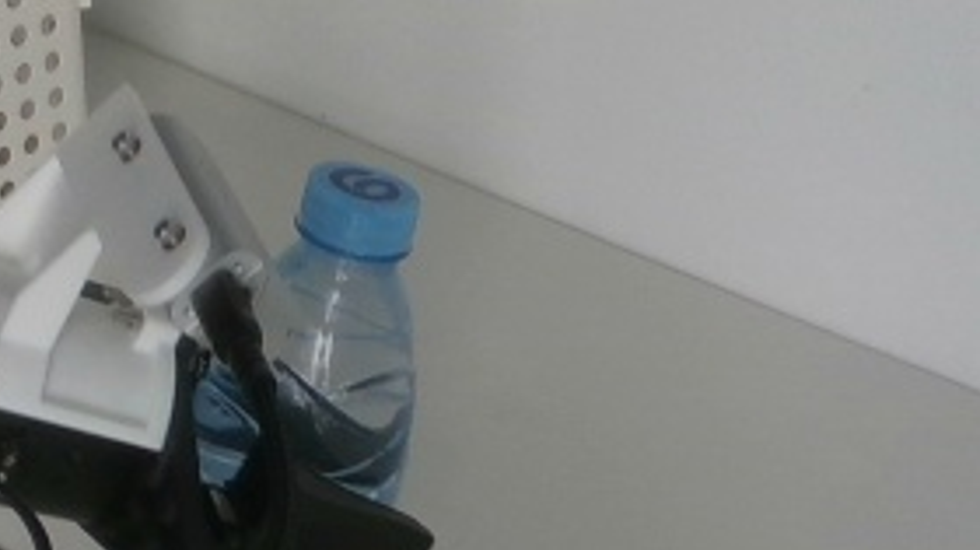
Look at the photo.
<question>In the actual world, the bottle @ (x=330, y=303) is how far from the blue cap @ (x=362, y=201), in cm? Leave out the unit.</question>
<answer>2.9</answer>
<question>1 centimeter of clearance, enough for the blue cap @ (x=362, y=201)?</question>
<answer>No.</answer>
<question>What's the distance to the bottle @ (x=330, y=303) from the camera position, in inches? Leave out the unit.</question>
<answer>17.1</answer>
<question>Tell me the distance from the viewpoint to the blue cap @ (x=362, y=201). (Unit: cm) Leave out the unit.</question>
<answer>42.3</answer>
